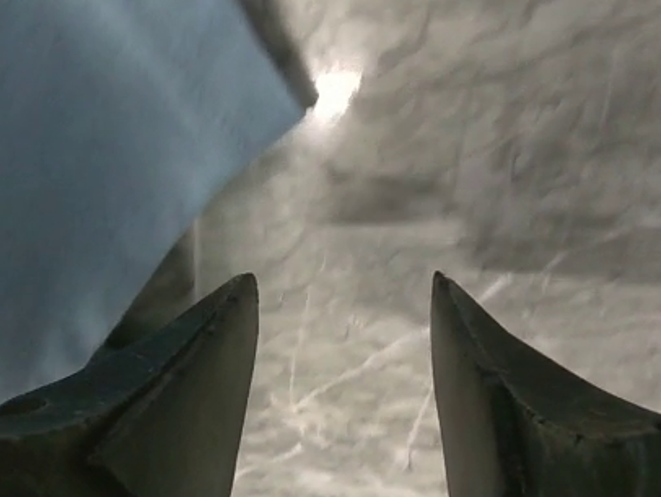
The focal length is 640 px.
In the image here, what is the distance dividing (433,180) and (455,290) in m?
0.028

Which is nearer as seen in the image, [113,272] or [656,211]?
[656,211]

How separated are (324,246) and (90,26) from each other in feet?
0.248

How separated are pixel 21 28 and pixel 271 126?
5.6 centimetres

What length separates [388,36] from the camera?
5.09 inches

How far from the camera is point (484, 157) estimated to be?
0.453ft

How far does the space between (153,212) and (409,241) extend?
64 millimetres

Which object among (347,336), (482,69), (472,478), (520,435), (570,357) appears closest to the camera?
(520,435)

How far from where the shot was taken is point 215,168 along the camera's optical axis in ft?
0.514

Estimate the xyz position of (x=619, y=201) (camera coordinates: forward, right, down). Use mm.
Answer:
(134, 62, -10)

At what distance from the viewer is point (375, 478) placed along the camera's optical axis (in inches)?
8.73

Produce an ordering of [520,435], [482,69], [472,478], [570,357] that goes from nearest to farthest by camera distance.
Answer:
[520,435]
[472,478]
[482,69]
[570,357]

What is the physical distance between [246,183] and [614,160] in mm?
88

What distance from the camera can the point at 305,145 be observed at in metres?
0.152

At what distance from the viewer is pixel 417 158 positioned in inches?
5.66

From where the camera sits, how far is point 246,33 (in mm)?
137

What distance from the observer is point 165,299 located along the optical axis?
0.202 m

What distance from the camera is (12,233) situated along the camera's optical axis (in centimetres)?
15.2

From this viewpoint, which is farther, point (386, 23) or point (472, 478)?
point (386, 23)

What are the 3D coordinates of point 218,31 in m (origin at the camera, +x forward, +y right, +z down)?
(0.137, -0.024, -0.047)

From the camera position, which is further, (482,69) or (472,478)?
(482,69)

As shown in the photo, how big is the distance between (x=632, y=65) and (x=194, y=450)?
0.103 m

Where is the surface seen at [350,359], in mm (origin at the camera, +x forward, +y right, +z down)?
(191, 6, 32)
